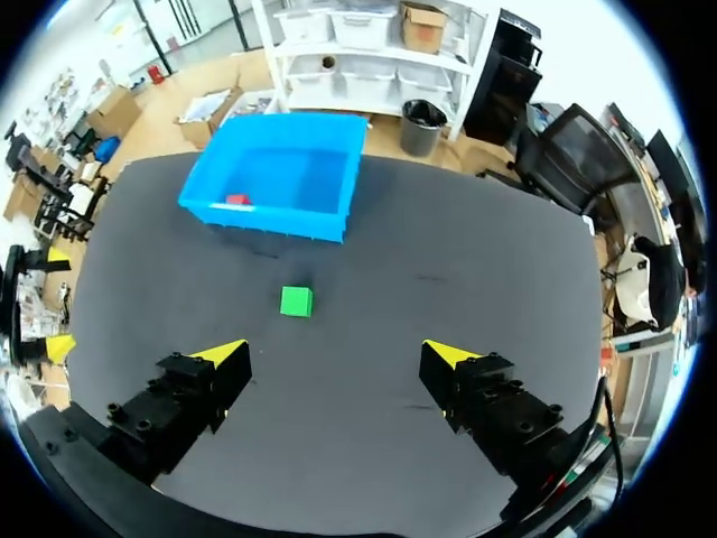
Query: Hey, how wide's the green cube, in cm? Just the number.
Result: 3.3
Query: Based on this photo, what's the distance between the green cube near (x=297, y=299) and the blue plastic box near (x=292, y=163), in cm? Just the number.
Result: 21.5
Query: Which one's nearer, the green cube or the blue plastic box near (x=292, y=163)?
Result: green cube
